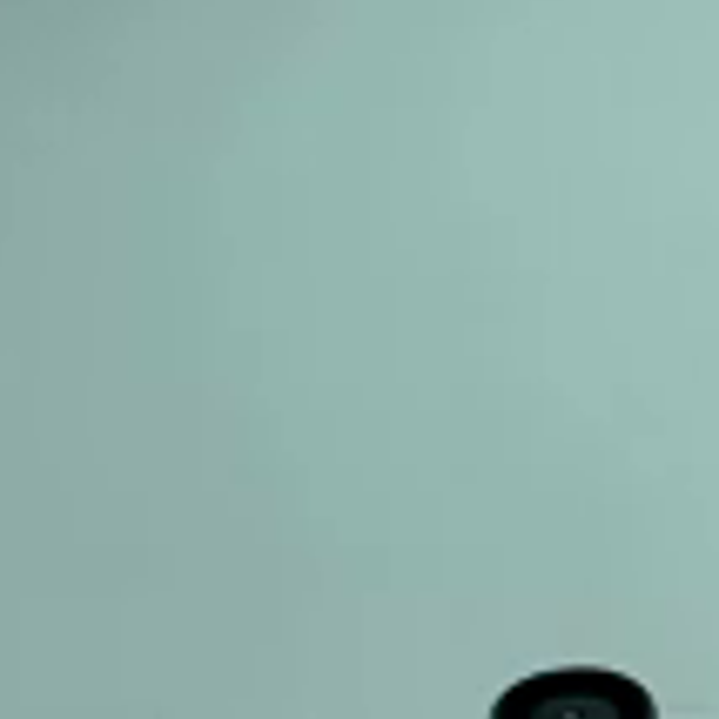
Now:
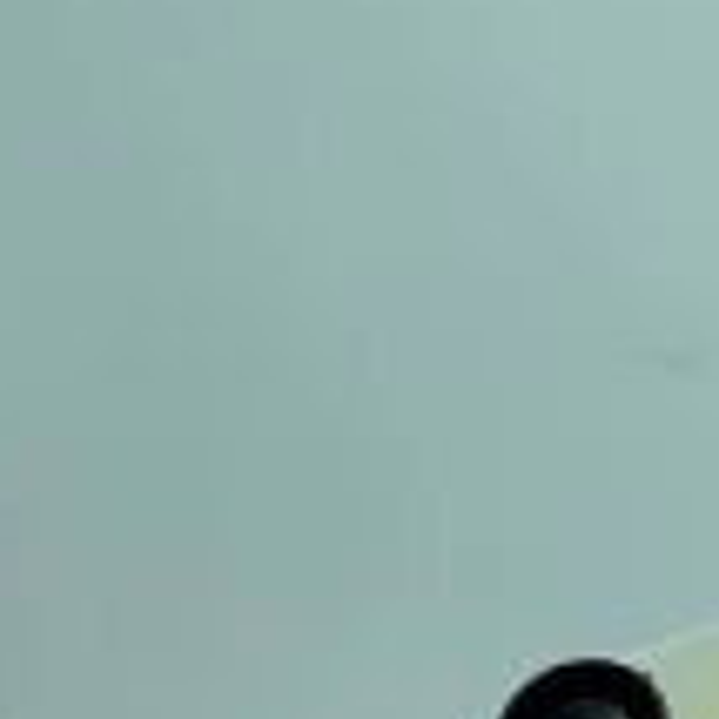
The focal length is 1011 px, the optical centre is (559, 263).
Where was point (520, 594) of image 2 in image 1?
out of view
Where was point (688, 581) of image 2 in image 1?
out of view
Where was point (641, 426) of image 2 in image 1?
out of view
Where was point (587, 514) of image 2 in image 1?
out of view
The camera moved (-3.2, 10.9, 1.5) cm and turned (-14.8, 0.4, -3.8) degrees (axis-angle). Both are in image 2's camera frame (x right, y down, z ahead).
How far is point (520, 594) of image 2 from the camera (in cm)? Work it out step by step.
Match in image 1: out of view, so can't triangulate
Depth ≈ 107.3 cm
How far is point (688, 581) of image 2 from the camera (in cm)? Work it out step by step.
Match in image 1: out of view, so can't triangulate
Depth ≈ 106.1 cm
